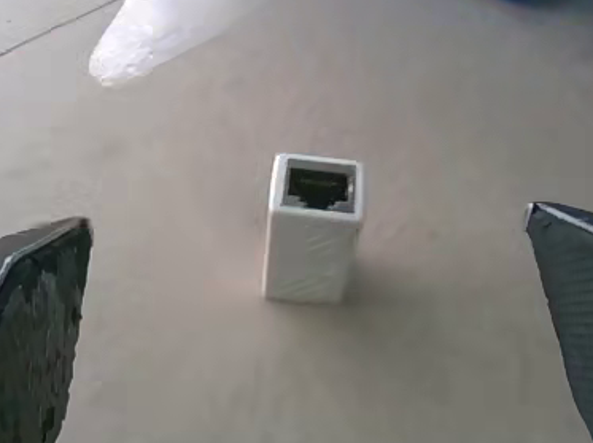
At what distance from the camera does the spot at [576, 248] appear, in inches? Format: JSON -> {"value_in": 4}
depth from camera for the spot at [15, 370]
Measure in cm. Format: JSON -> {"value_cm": 7}
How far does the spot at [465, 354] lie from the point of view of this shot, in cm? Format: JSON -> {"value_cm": 15}
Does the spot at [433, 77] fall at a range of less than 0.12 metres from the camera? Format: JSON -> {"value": false}
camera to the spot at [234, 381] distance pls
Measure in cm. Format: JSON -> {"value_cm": 14}
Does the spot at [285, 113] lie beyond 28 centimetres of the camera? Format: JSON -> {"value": false}
